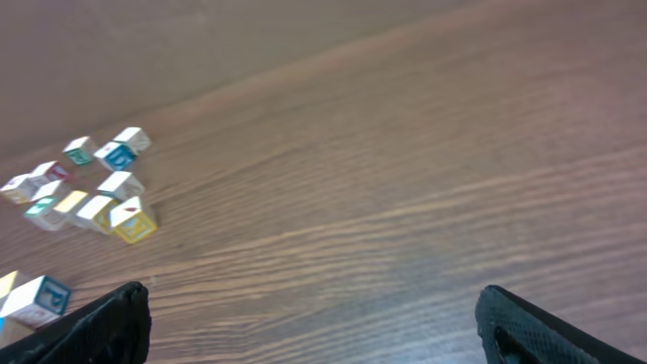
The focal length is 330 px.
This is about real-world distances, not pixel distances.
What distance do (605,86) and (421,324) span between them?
269 mm

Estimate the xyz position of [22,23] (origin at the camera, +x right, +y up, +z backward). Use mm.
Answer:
(-467, 246, -511)

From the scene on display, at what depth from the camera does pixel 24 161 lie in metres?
0.619

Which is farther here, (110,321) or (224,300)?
(224,300)

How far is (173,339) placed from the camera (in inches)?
9.37

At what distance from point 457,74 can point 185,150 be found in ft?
1.165

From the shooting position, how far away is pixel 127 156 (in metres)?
0.464

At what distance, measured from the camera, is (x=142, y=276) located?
0.968 ft

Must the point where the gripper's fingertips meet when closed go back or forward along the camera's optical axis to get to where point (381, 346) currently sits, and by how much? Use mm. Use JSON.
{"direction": "forward", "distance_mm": 96}

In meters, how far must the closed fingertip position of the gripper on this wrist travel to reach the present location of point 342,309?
0.130

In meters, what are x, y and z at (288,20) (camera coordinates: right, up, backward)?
(-0.051, 0.253, -0.517)

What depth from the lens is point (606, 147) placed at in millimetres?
240

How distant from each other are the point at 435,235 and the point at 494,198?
5.3cm

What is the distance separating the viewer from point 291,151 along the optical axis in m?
0.363

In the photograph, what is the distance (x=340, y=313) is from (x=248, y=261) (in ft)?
0.308

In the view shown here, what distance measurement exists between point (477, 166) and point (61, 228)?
1.548 ft

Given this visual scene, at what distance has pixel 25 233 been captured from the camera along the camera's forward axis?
0.417 m

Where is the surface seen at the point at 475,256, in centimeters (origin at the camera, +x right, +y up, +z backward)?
(10.1, -4.9, -21.2)

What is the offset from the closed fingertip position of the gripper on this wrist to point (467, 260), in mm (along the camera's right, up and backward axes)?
(95, -17, -117)

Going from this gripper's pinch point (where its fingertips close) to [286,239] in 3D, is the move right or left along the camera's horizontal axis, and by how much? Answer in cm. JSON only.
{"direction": "left", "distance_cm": 2.8}

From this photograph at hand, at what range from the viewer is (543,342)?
69 mm

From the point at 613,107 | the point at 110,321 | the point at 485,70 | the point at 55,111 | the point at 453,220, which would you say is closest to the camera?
the point at 110,321

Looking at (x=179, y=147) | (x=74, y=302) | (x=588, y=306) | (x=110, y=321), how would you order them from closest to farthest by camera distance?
1. (x=110, y=321)
2. (x=588, y=306)
3. (x=74, y=302)
4. (x=179, y=147)

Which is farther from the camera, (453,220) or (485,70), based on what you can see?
(485,70)

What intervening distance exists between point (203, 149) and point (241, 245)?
0.194 metres

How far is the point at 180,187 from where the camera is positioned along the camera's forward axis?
15.05 inches
